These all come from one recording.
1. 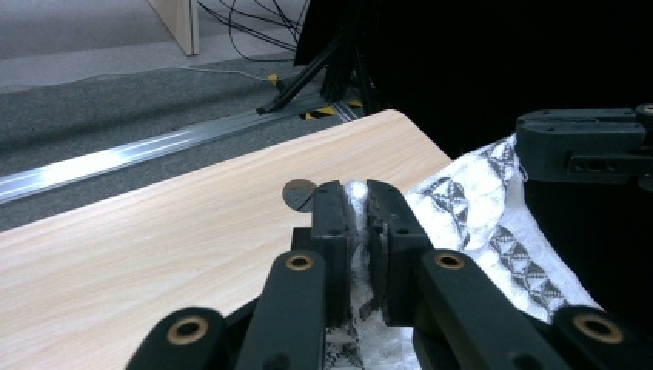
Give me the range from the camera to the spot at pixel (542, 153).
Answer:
135 millimeters.
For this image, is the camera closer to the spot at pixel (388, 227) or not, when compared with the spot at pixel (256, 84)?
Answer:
Yes.
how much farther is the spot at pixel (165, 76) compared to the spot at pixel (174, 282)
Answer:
1050 millimeters.
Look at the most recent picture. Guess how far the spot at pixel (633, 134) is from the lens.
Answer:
121 millimeters.
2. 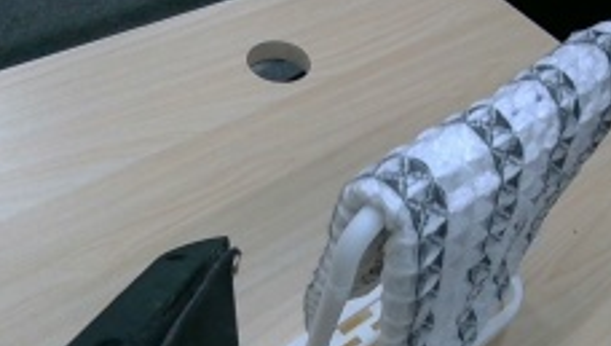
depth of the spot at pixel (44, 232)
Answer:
354 millimeters.
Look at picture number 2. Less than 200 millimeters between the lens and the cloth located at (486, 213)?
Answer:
Yes.
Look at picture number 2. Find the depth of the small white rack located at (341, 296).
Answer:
164 millimeters.
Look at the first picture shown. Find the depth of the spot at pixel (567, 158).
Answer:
132 millimeters.
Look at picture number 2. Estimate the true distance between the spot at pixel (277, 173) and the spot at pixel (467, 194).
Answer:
253 millimeters.
